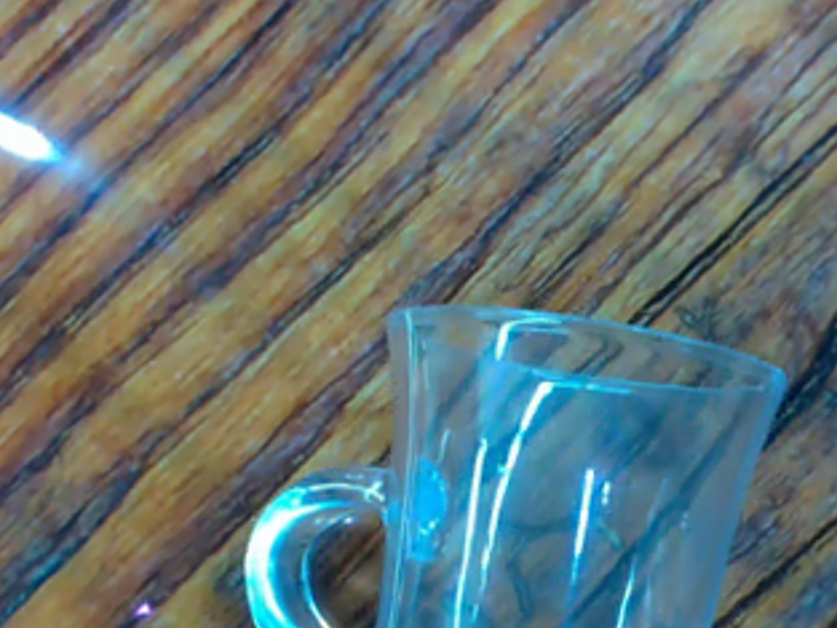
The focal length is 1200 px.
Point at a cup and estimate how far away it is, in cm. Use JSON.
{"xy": [528, 452], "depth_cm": 28.2}
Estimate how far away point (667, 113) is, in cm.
32.8
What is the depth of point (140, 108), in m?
0.335
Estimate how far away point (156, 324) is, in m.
0.328
